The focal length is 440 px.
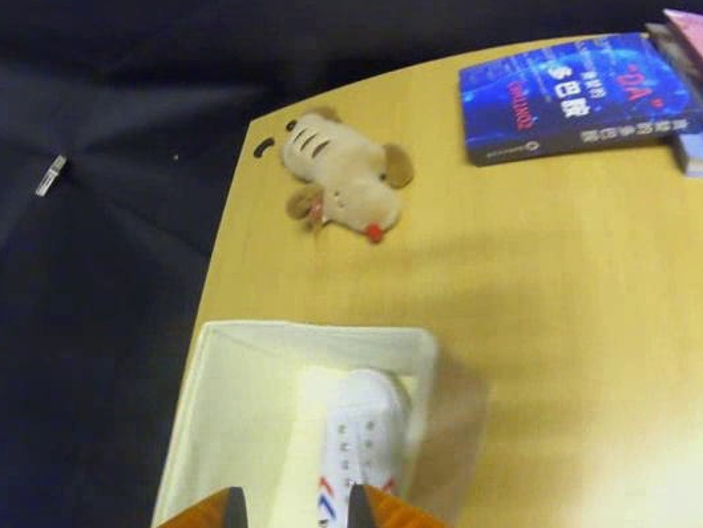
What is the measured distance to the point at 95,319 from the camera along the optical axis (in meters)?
0.78

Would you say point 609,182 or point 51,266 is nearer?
point 609,182

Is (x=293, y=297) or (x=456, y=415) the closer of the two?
(x=456, y=415)

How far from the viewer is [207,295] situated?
0.63 m

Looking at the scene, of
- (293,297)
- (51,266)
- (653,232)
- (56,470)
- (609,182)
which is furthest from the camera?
(51,266)

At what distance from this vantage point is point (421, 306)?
17.34 inches

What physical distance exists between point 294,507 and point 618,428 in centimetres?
31.9

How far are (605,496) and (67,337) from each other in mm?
916

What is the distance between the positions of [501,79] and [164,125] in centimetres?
70.0

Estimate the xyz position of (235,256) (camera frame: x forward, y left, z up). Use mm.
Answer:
(640, 173, 16)

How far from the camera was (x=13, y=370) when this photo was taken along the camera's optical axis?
629mm

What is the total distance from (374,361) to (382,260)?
19.1 cm

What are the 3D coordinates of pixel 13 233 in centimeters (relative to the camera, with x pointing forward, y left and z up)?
(70.2, 68.3, 10.1)

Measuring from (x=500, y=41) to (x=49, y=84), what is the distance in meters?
0.87

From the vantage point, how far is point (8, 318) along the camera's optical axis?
2.142 feet

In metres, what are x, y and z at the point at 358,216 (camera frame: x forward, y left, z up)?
(0.483, -0.008, 0.061)

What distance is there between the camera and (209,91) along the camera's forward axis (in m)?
0.79

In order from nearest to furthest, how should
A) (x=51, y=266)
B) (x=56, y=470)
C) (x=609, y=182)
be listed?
(x=609, y=182) < (x=56, y=470) < (x=51, y=266)

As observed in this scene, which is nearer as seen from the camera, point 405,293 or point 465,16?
point 405,293

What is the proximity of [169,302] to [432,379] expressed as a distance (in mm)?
828

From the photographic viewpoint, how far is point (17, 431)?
593mm

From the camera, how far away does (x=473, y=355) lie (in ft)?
1.27

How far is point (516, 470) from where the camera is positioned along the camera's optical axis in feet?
1.03
